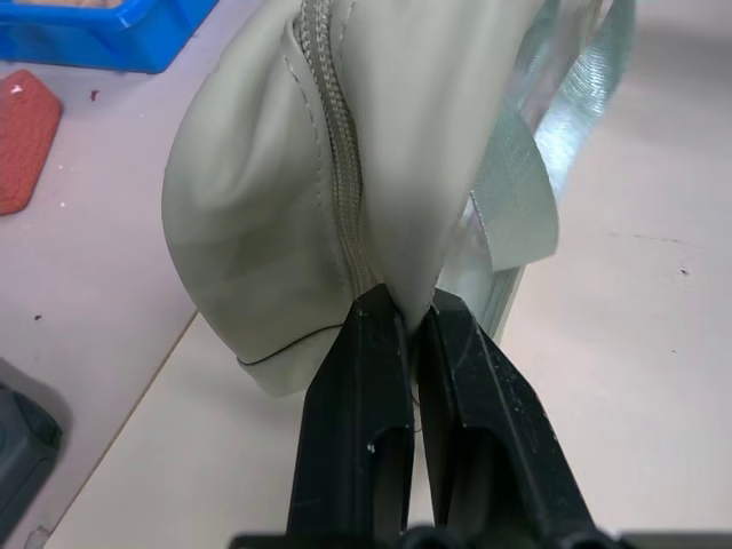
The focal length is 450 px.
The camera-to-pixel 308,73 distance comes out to 0.080 m.
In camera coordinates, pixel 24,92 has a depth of 0.347 m.
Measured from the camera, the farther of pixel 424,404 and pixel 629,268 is pixel 629,268.
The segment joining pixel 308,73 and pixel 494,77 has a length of 0.032 m.
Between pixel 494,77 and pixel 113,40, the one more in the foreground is pixel 494,77.
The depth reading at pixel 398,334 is 0.075 m.
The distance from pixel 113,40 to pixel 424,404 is 0.408 m.
